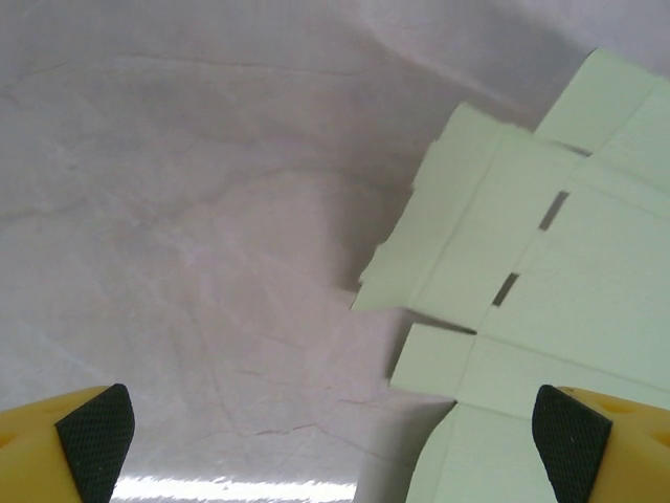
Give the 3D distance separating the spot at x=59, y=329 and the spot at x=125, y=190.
I get 6 centimeters.
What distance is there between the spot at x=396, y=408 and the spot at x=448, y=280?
It's about 7 centimeters.
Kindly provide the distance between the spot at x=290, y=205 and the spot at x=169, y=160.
Around 5 centimeters, point to point.
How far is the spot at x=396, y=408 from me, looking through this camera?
The spot at x=396, y=408 sits about 21 centimeters away.
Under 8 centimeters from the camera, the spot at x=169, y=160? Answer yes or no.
No
